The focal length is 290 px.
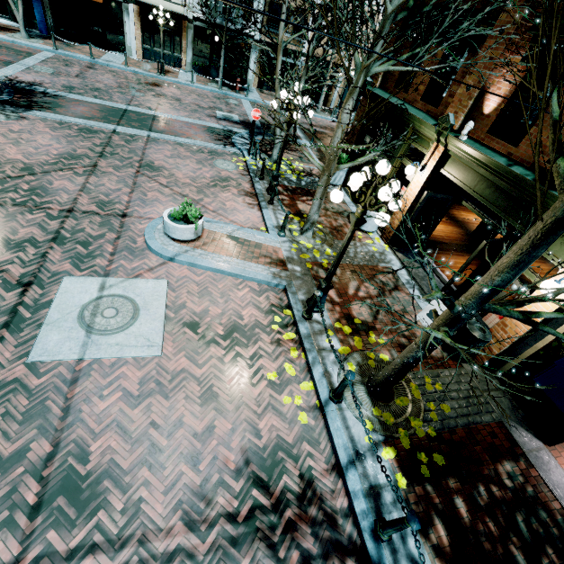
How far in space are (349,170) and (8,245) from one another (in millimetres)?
12449

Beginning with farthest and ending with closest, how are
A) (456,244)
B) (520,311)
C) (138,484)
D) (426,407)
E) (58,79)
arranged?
(58,79) → (456,244) → (426,407) → (138,484) → (520,311)

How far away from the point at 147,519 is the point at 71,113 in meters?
15.1

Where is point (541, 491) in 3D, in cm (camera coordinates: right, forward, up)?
(477, 527, -384)

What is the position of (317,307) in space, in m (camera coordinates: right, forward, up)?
(0.85, 7.00, -0.61)

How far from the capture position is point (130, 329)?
5.63m

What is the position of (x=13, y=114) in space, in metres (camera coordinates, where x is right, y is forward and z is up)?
(-10.11, 10.87, 6.31)

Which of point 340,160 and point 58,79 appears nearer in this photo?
point 340,160

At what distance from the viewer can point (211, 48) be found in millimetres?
23174

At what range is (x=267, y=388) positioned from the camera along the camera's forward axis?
5490 mm

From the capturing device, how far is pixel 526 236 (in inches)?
130

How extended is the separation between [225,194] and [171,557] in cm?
964

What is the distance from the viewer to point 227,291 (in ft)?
23.1

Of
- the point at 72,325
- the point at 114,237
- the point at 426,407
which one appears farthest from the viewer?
the point at 114,237

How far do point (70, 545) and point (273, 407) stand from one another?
310cm

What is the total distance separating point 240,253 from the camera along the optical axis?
8.09 metres

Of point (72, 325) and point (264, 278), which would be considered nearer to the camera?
point (72, 325)

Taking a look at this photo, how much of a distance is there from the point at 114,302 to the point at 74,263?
1.57 metres

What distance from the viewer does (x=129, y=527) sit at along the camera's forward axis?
143 inches

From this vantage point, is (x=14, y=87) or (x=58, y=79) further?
(x=58, y=79)

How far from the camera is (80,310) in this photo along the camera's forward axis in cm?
565

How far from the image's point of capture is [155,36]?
22152 millimetres

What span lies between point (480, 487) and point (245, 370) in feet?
15.2
